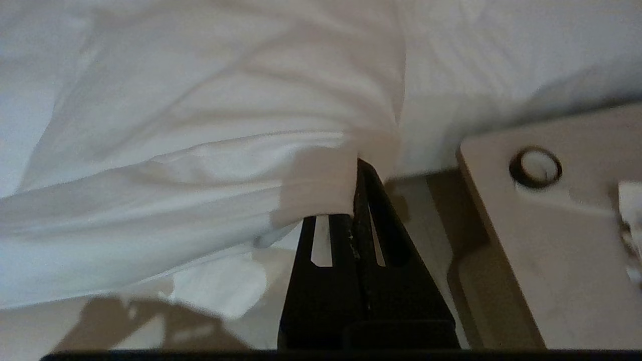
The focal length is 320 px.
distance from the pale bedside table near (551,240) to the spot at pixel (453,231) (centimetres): 51
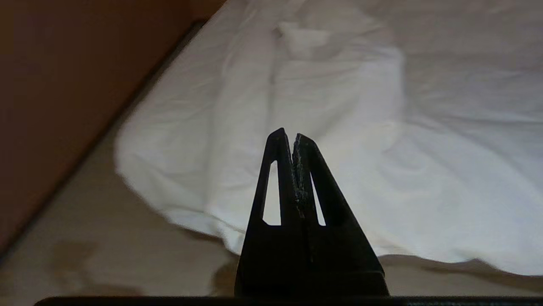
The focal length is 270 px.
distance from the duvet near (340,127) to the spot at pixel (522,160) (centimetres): 33
